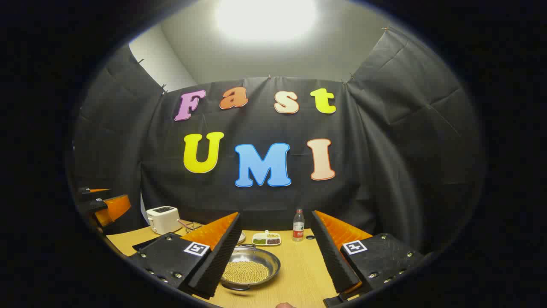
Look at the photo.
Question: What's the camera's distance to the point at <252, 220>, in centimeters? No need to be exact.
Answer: 78 centimeters.

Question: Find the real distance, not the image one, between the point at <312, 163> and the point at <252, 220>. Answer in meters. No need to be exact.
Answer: 0.56 meters.

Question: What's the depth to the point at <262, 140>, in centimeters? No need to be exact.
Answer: 90 centimeters.

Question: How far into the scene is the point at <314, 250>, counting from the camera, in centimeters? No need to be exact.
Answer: 49 centimeters.

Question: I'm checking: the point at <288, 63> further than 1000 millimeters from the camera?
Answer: Yes.

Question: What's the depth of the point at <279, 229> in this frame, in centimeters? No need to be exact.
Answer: 76 centimeters.

